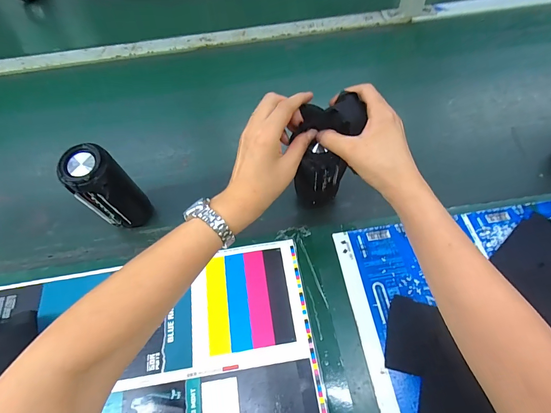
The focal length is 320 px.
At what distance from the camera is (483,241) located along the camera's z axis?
1.481 ft

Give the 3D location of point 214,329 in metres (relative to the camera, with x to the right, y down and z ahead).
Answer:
(-0.077, 0.156, 0.407)

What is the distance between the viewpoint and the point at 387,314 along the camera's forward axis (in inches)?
16.06

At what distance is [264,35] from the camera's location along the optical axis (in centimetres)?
71.4

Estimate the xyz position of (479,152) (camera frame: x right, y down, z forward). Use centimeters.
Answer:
(36.5, -9.7, 57.8)

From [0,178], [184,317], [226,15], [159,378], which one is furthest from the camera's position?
[226,15]

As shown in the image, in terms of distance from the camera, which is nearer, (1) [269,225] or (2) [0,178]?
(1) [269,225]

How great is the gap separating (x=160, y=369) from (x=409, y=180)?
0.36 metres

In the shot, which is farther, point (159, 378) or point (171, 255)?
point (159, 378)

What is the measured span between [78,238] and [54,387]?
1.110ft

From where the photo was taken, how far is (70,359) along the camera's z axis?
0.740 ft

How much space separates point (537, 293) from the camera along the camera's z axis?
392 millimetres

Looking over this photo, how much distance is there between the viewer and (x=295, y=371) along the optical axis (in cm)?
37.8

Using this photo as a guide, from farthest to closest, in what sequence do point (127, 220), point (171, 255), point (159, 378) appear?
point (127, 220) > point (159, 378) > point (171, 255)

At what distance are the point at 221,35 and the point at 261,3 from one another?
38.2 centimetres

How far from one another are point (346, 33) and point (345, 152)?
518mm

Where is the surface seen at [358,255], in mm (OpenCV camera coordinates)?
(115, 68, 446)

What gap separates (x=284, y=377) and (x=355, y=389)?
0.267 feet

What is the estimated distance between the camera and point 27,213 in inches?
20.62

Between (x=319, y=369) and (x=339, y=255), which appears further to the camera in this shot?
(x=339, y=255)

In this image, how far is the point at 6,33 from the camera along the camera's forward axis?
1.09 m

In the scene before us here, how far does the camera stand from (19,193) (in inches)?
21.29

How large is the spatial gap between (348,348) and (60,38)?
4.335 ft
